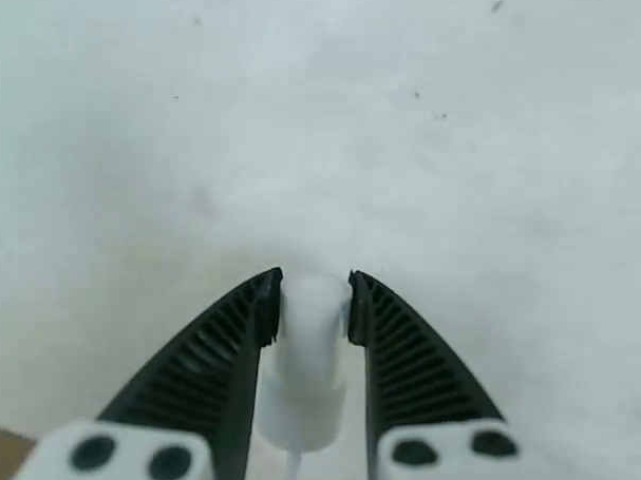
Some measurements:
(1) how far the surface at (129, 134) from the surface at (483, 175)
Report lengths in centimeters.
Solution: roughly 10.7 cm
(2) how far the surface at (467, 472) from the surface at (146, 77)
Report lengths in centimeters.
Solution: roughly 12.2 cm
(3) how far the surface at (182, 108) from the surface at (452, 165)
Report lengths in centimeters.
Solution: roughly 8.1 cm
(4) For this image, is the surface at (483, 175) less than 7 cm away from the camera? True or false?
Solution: false
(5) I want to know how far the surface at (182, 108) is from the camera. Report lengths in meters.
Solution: roughly 0.138 m
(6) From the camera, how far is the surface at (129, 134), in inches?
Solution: roughly 5.6 in
